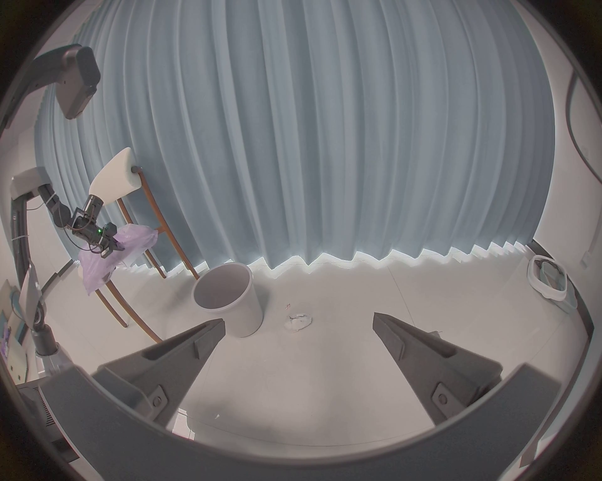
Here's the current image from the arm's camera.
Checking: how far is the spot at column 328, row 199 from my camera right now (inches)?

28.0

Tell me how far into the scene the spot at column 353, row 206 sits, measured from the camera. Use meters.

0.670

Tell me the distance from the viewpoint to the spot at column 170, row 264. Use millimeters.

867

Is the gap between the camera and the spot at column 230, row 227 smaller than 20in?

No

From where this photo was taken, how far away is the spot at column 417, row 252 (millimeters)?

770

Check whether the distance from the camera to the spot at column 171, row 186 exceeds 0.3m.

Yes

